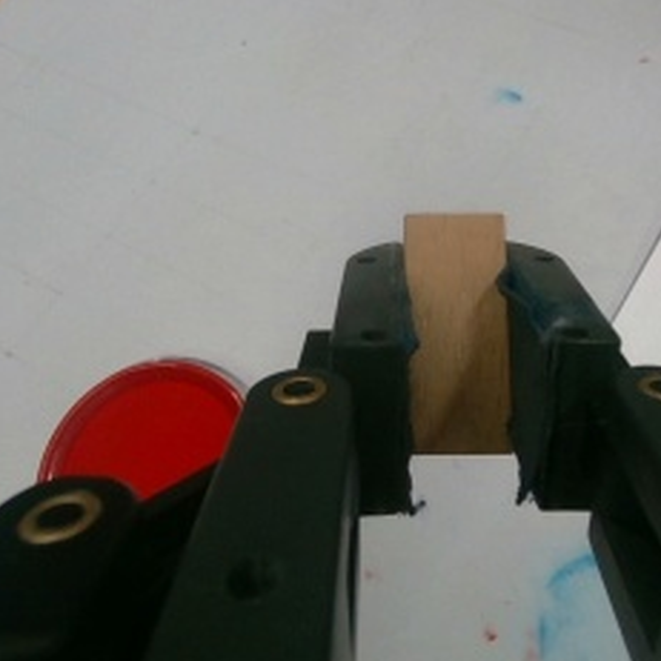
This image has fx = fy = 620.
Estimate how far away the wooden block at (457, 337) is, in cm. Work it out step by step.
True size ≈ 3.9 cm
Edge pixels: (454, 214), (460, 449)
Size in pixels = √((460 − 454)² + (449 − 214)²) = 235 px
Distance = focal length × true size / size in pixels = 620 × 3.9 / 235 = 10.3 cm
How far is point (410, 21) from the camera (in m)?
0.28
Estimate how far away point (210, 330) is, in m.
0.23
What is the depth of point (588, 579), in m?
0.19
